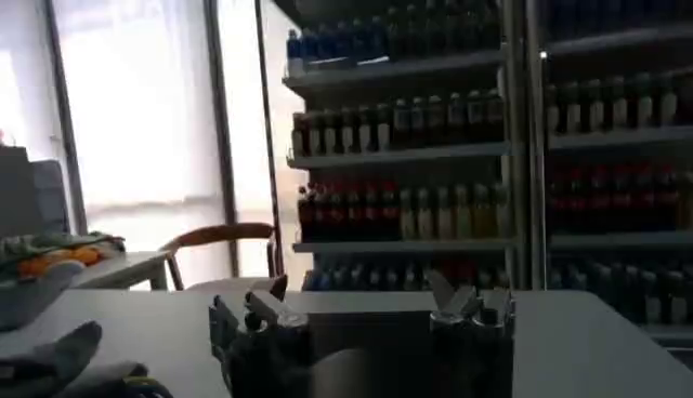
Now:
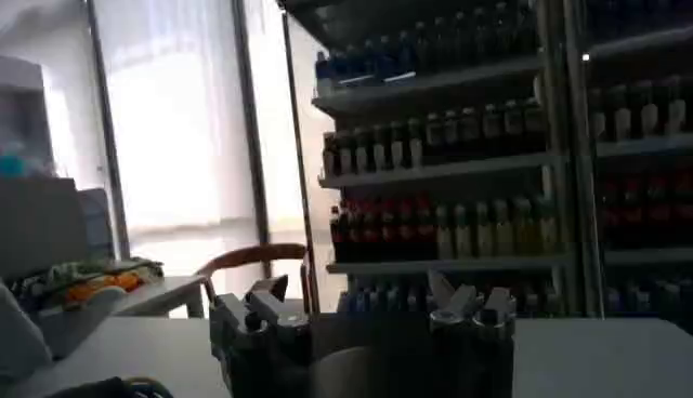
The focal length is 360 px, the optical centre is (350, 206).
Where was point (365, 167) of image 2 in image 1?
[333, 148]
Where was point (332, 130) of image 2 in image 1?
[302, 110]
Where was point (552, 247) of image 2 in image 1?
[506, 230]
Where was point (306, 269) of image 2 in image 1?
[273, 248]
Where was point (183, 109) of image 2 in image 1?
[146, 81]
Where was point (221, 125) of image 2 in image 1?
[187, 100]
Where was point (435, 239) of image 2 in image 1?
[399, 221]
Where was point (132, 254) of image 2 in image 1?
[90, 229]
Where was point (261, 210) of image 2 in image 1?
[228, 189]
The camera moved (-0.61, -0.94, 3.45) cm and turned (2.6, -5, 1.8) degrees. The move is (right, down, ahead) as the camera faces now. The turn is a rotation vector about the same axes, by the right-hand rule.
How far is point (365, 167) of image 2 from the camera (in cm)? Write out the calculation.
Same point in image 1: (333, 148)
Lens distortion: small
With the camera's turn undone = (333, 148) rotated by (-2.6, 5, -1.8) degrees = (363, 165)
Shift in x = 363 − 365 = -2 px, too small to triangulate
Depth by eye ≈ 145.9 cm
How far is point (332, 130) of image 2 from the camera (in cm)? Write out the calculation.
Same point in image 1: (302, 110)
Lens distortion: small
With the camera's turn undone = (302, 110) rotated by (-2.6, 5, -1.8) degrees = (331, 129)
Shift in x = 331 − 332 = -1 px, too small to triangulate
Depth by eye ≈ 179.6 cm
